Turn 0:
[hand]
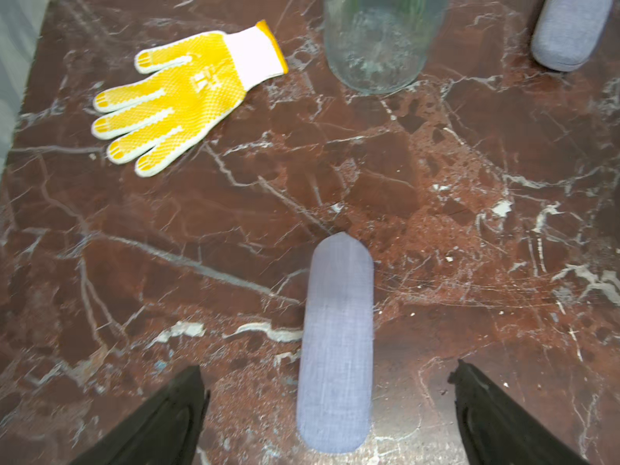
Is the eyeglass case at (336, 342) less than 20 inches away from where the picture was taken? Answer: Yes
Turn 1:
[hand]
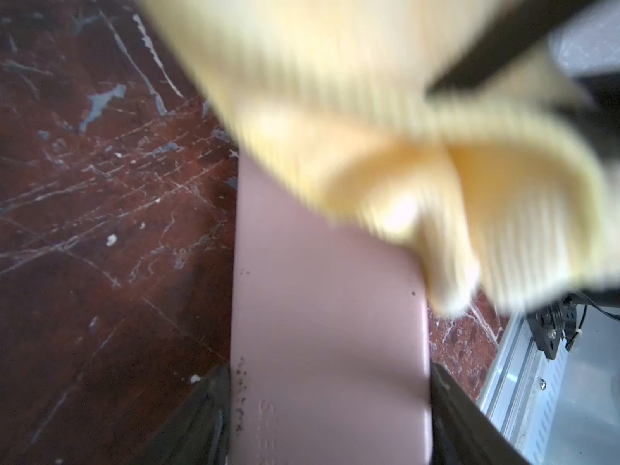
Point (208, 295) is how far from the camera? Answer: Around 4.5 inches.
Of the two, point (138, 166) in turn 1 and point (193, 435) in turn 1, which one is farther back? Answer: Point (138, 166) in turn 1.
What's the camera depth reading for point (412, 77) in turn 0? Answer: Estimated at 11.8 inches.
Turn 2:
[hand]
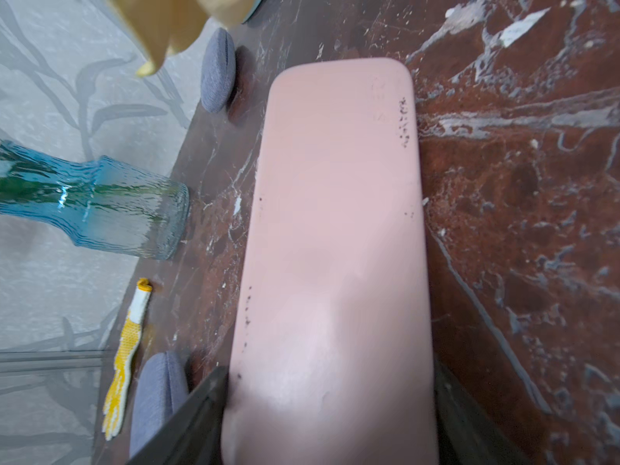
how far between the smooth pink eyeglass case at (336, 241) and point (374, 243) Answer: ~0.5 inches
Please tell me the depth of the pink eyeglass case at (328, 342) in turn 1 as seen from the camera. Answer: The depth is 3.4 inches.
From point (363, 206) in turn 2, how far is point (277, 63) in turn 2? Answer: I'd say 10.4 inches.
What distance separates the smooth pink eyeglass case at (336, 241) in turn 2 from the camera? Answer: Around 3.7 inches.
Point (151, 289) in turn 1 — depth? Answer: Roughly 4.1 inches from the viewpoint.
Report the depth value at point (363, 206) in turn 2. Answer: The camera is 3.8 inches from point (363, 206) in turn 2.
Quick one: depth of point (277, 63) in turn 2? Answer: I'd estimate 11.5 inches.
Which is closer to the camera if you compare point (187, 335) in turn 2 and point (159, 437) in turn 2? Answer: Going with point (159, 437) in turn 2.
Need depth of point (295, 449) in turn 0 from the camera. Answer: About 9.0 inches.
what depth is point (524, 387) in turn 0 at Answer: 8.7 inches or so.
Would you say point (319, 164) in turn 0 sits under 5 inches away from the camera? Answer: No
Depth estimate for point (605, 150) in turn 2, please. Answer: Around 3.0 inches.
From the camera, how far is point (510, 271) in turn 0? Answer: It's 9.7 inches away.
